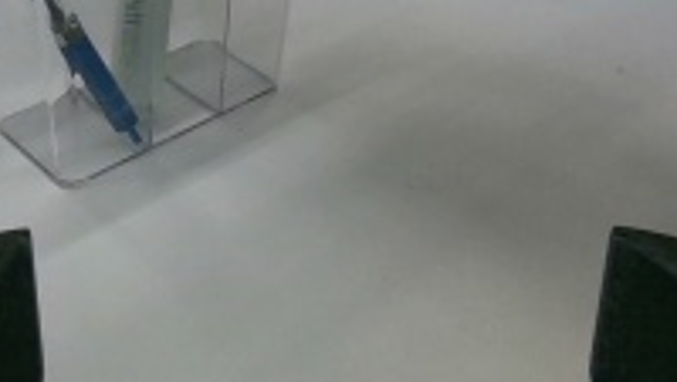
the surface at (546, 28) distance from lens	463 millimetres
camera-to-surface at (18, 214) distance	273 millimetres
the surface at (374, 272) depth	281 millimetres
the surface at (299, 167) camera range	323 millimetres
